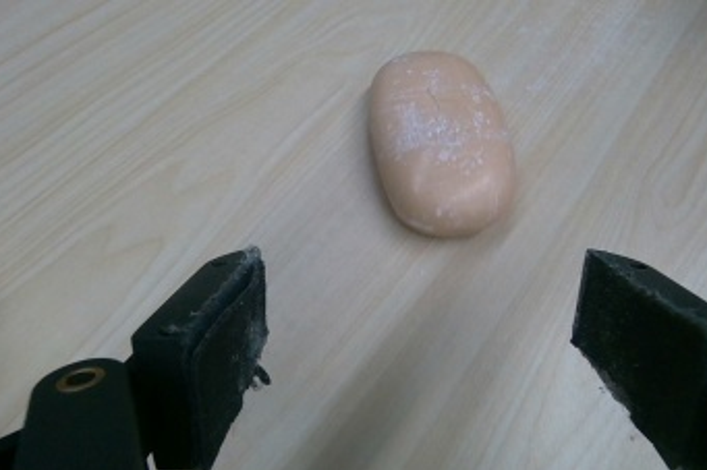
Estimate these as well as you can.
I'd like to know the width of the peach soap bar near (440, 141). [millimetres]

57 millimetres or so.

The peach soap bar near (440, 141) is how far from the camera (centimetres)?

Approximately 18.0 centimetres.

